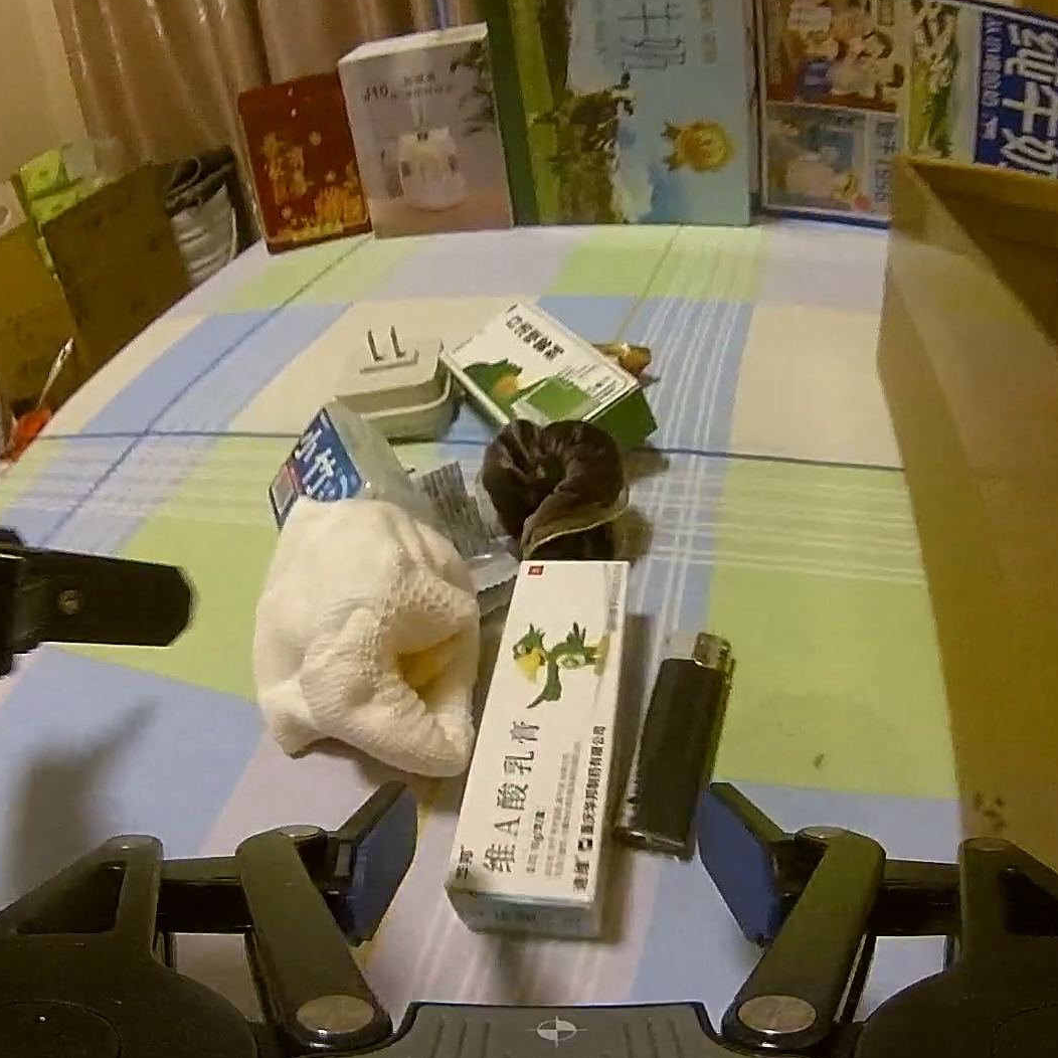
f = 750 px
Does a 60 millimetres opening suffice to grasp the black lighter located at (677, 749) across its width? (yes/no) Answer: yes
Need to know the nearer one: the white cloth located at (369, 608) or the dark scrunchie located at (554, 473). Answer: the white cloth
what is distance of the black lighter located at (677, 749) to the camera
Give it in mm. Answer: 220 millimetres
